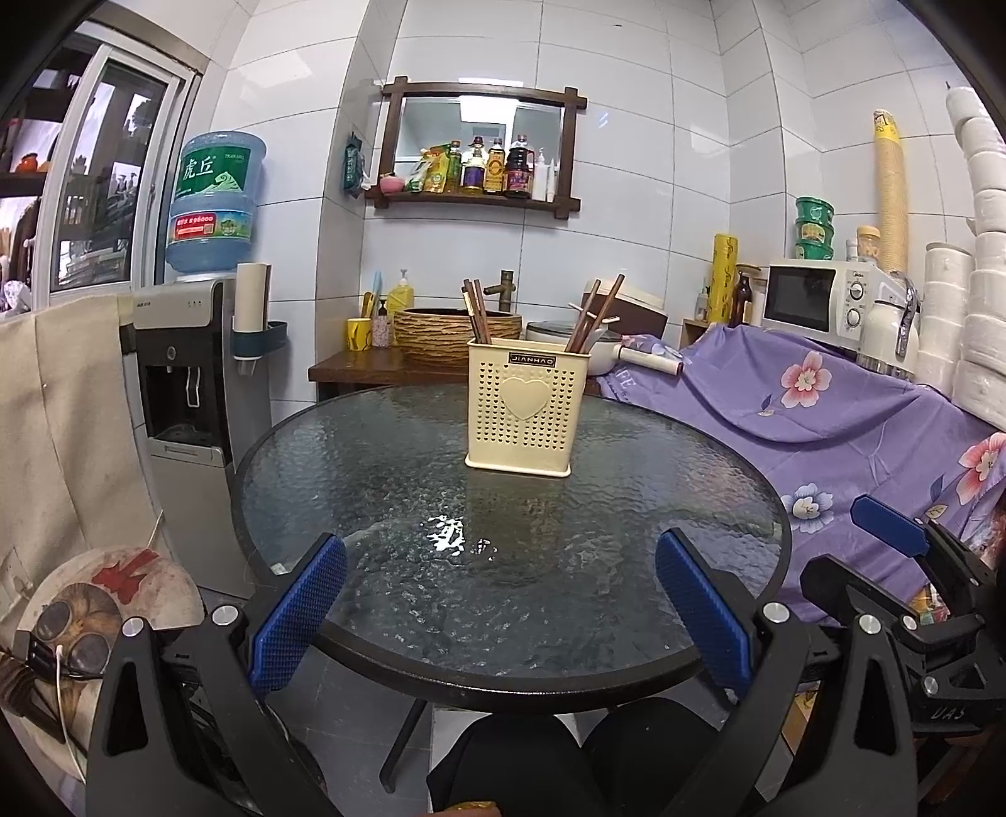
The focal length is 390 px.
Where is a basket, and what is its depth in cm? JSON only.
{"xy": [525, 387], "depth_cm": 44.3}
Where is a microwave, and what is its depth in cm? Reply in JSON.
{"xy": [822, 301], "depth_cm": 76.7}
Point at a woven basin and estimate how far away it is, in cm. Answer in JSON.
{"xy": [431, 335], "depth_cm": 98.8}
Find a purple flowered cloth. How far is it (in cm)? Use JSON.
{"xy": [833, 432], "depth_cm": 61.4}
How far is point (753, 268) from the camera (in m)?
1.110
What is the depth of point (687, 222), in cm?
129.4
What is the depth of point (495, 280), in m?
1.348
